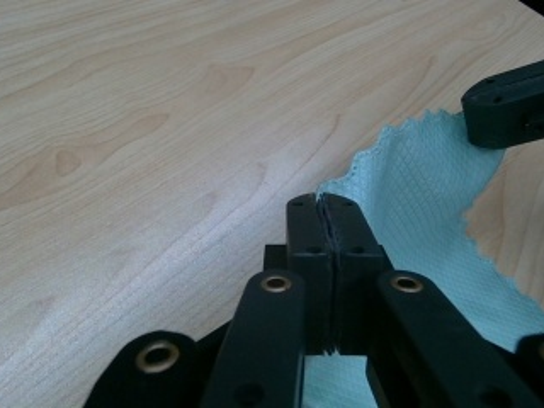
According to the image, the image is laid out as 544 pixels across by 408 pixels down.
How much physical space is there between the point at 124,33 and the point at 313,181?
157 mm

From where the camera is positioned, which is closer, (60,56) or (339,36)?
(60,56)

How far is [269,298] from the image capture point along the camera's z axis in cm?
6.8

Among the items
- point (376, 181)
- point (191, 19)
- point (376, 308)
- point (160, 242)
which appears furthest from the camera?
point (191, 19)

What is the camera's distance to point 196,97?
0.724 feet

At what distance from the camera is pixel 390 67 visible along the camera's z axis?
267 mm

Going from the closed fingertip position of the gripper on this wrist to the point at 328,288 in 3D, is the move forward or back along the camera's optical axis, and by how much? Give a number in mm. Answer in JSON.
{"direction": "back", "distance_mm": 34}

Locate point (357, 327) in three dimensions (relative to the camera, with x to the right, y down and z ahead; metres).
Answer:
(0.018, 0.026, 0.078)

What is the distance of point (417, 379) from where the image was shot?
0.053 m

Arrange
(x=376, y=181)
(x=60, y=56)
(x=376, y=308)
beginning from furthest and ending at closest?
1. (x=60, y=56)
2. (x=376, y=181)
3. (x=376, y=308)

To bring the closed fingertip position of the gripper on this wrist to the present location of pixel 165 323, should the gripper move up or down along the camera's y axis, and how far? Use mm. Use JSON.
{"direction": "down", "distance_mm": 42}

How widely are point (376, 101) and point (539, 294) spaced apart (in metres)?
0.148

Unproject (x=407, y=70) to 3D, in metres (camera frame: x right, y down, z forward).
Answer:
(0.100, -0.098, 0.268)

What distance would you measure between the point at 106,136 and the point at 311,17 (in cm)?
18.1

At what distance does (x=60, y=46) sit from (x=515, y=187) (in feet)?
0.960

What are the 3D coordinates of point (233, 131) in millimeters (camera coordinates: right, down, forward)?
(-22, -41, 212)

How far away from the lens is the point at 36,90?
20.4 centimetres

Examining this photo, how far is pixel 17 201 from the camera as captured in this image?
0.561 ft

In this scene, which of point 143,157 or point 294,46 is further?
point 294,46

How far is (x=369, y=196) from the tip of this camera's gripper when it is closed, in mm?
34

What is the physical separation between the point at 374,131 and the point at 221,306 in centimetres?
14.3

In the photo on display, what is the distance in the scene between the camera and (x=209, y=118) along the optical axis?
0.703 feet

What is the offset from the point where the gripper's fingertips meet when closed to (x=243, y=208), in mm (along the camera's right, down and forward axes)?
(-27, -5, 75)

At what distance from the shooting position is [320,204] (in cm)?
10.5

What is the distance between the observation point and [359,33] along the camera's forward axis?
0.283 meters

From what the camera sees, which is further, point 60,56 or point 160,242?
point 60,56
